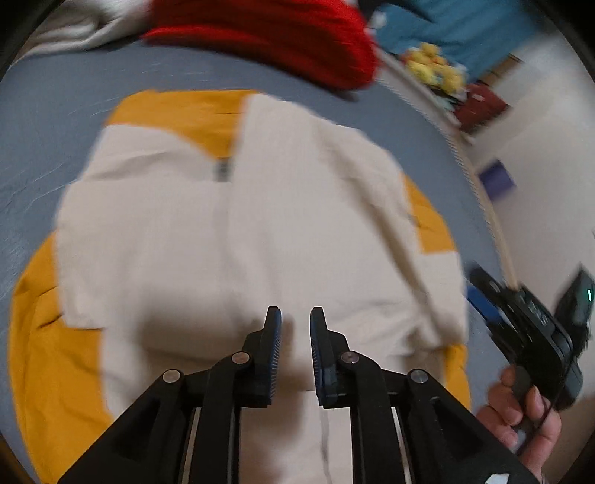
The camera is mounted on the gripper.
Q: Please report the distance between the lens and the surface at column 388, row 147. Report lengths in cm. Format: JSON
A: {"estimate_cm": 48.7}
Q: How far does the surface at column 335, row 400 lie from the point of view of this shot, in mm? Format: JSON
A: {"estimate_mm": 67}
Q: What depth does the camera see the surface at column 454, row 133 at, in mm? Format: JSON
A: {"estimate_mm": 982}
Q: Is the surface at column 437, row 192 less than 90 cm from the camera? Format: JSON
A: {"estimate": true}
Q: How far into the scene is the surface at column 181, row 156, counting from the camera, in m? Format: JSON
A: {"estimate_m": 0.196}
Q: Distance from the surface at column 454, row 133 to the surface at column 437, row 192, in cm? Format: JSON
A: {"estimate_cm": 89.4}
